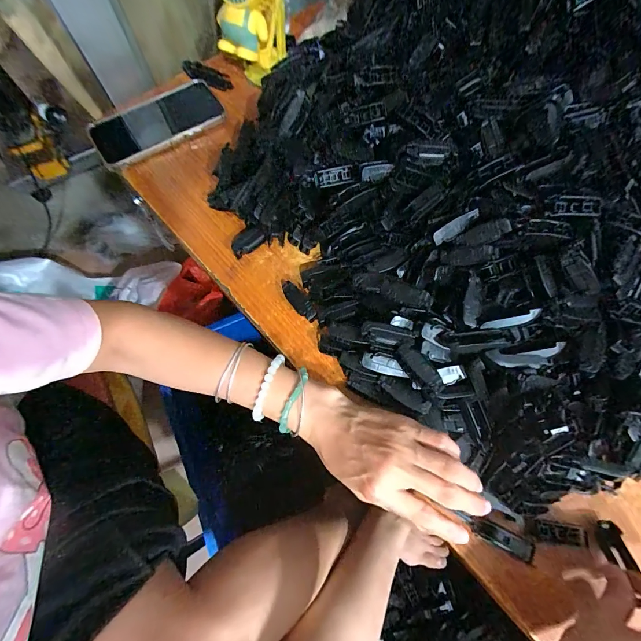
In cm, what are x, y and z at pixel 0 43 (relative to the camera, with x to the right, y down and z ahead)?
(-128.8, -111.8, 136.0)

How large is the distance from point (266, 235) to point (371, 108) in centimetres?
16.9

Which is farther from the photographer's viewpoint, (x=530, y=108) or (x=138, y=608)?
(x=530, y=108)

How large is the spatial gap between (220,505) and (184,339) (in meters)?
0.499

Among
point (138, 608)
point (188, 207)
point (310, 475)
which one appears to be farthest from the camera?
point (310, 475)

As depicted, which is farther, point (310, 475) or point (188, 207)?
point (310, 475)

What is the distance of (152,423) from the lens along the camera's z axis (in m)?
0.828

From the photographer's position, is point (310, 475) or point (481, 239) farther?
point (310, 475)

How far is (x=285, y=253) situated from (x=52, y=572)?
333 millimetres

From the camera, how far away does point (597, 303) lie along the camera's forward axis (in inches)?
11.48

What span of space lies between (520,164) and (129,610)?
0.484 metres

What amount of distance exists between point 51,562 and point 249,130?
45.8 centimetres

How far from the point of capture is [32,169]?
98.7 centimetres

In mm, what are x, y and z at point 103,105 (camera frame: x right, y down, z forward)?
(-374, -372, 582)

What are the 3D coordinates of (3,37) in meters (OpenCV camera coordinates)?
(-1.247, -1.113, 1.327)

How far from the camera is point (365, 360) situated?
0.305m

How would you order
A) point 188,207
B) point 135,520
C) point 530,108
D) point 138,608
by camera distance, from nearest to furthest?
point 138,608 → point 135,520 → point 530,108 → point 188,207

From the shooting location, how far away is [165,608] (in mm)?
255

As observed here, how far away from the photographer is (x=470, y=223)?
12.34 inches

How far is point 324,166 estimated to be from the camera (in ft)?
1.114

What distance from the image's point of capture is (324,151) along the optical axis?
34.2cm

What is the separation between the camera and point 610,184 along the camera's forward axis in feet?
1.007

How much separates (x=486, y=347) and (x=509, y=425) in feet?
0.244
